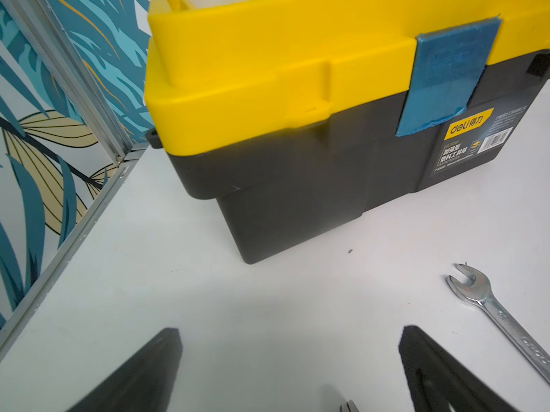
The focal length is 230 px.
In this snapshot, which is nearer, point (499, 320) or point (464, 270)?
point (499, 320)

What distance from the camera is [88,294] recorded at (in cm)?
22.8

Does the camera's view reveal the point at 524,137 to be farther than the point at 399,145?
Yes

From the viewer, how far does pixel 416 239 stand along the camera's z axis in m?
0.217

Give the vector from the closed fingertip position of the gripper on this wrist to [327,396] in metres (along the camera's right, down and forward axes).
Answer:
(0.028, 0.066, 0.054)

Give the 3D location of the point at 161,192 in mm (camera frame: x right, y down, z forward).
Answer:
(-150, -17, 318)

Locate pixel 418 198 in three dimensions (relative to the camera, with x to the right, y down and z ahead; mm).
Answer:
(162, -8, 250)

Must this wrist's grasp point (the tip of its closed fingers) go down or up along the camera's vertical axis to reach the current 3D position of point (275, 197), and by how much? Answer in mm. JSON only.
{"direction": "up", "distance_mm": 55}

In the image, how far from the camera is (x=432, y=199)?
247mm

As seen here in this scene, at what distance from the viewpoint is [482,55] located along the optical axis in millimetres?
141

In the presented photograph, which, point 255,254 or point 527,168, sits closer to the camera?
point 255,254

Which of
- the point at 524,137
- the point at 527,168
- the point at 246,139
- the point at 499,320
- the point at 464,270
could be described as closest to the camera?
the point at 246,139

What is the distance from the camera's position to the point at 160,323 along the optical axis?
0.652 feet

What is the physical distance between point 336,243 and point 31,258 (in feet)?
1.214

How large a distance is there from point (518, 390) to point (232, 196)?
21.4 cm

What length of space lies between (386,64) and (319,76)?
41mm

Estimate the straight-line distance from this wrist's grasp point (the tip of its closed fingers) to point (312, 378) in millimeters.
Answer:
88

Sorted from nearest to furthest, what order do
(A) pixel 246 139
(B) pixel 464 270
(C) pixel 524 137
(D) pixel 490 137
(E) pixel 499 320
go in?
1. (A) pixel 246 139
2. (E) pixel 499 320
3. (B) pixel 464 270
4. (D) pixel 490 137
5. (C) pixel 524 137

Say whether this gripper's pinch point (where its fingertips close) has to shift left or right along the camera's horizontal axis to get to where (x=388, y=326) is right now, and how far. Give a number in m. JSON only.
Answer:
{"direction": "right", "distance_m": 0.080}

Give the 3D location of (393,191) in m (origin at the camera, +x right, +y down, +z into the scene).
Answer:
(0.124, -0.014, 0.233)

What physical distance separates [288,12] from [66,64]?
41.4 cm

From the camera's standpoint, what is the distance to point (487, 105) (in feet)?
0.649

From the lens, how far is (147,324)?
20.0 centimetres

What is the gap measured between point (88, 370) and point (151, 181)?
0.708 feet

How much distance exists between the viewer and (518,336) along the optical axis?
15.2cm

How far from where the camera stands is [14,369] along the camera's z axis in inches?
7.57

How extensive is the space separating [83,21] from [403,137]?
1.456ft
